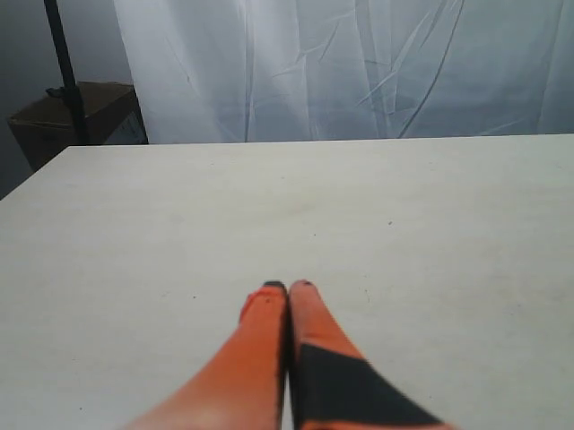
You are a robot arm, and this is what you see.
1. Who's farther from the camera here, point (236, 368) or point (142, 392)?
point (142, 392)
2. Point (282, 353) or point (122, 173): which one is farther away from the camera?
point (122, 173)
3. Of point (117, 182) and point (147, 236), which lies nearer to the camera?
point (147, 236)
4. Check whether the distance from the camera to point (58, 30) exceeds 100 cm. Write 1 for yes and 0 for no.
0
